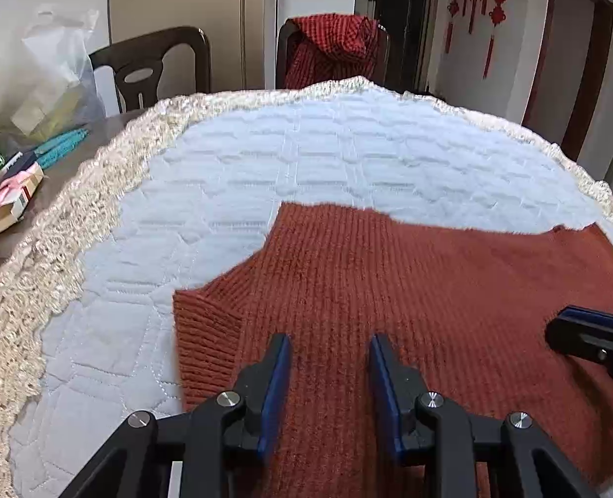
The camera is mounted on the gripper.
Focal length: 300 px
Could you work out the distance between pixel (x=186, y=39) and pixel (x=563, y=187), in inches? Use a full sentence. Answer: The 3D distance between pixel (x=186, y=39) and pixel (x=563, y=187) comes to 33.1 inches.
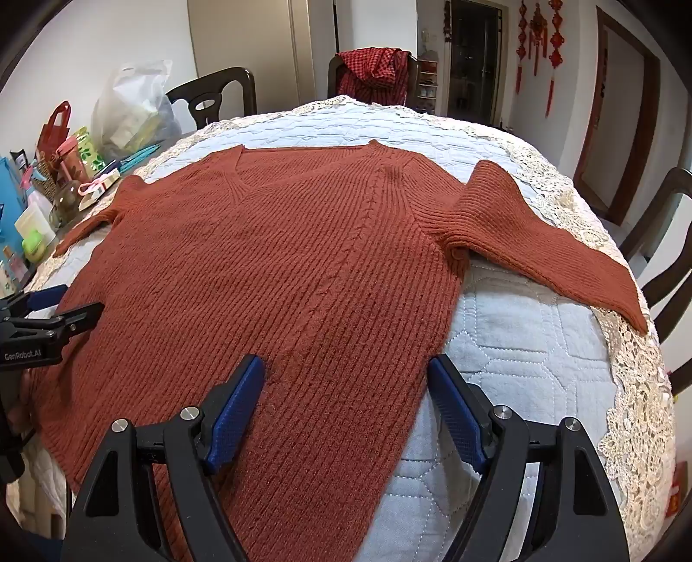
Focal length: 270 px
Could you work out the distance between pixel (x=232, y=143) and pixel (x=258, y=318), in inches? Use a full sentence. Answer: The 3D distance between pixel (x=232, y=143) and pixel (x=258, y=318) comes to 15.2 inches.
